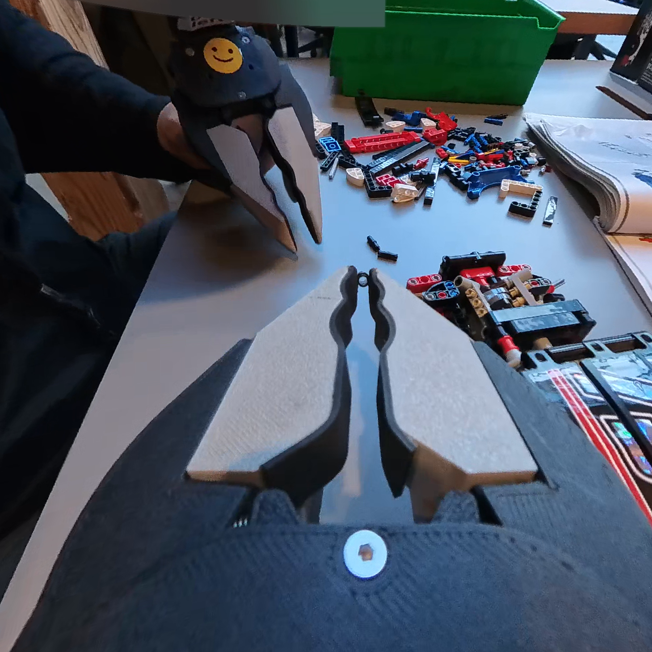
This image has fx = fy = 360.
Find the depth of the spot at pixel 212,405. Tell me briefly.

The depth at the spot at pixel 212,405 is 8 centimetres.

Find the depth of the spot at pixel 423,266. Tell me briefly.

The depth at the spot at pixel 423,266 is 27 centimetres.

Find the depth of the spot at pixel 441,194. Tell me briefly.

The depth at the spot at pixel 441,194 is 34 centimetres.

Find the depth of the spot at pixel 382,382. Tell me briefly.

The depth at the spot at pixel 382,382 is 8 centimetres.

